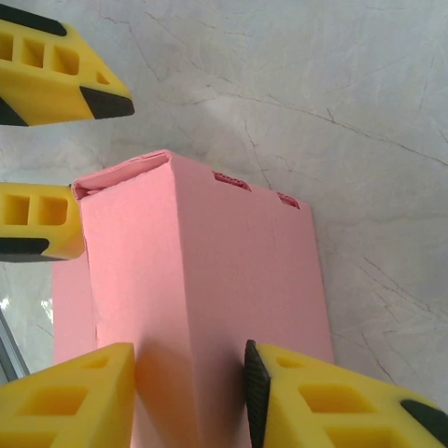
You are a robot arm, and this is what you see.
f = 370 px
How far should I advance the hand so its fingertips are level with the pink paper box at [203, 266]?
10 mm
In the gripper frame, where vertically is the pink paper box at [203, 266] compared with the gripper's line of pointing?
Up: 23 mm
